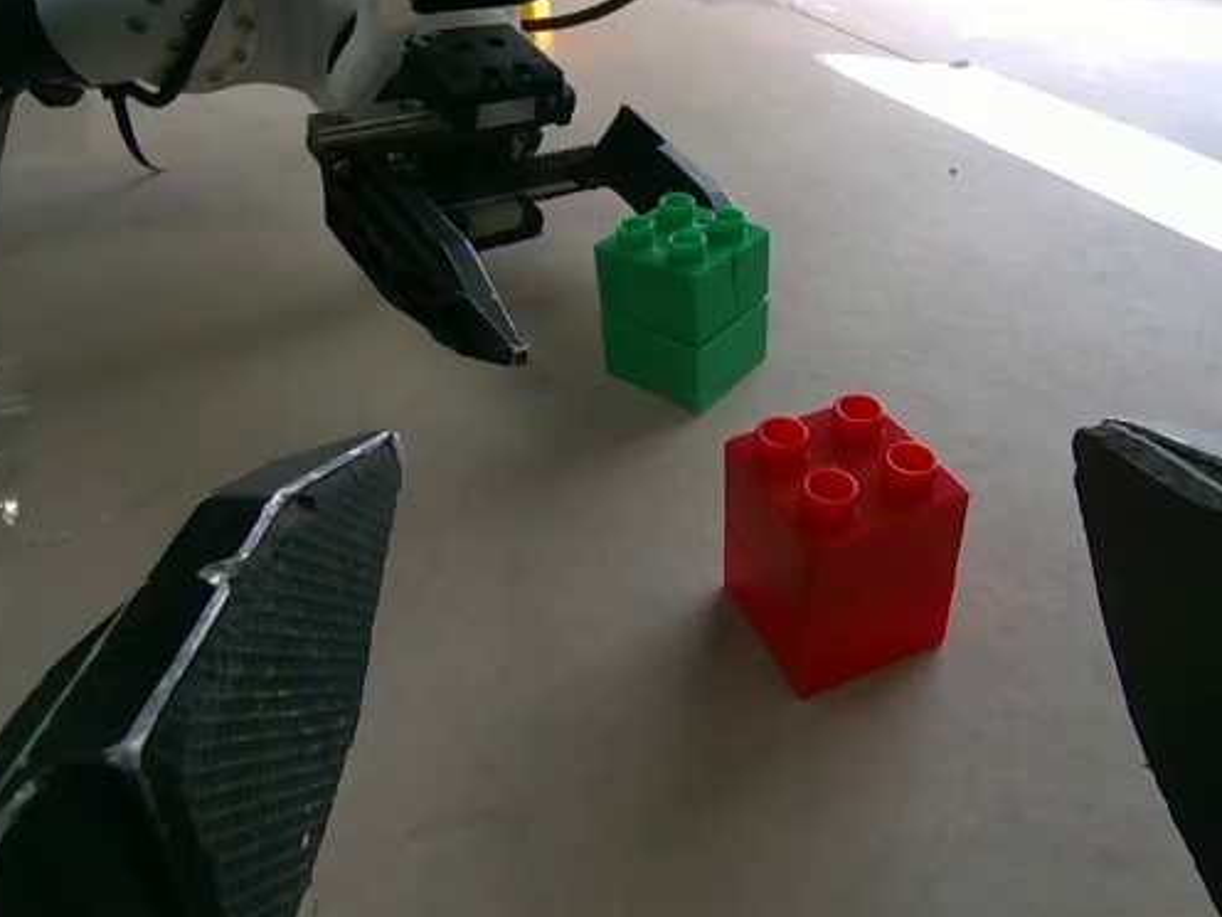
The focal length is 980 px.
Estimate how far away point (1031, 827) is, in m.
0.15
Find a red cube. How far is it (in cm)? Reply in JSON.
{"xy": [846, 511], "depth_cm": 15.5}
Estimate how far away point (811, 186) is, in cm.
34.4
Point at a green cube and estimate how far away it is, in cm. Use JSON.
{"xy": [681, 269], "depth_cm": 22.2}
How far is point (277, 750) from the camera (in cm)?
7.1
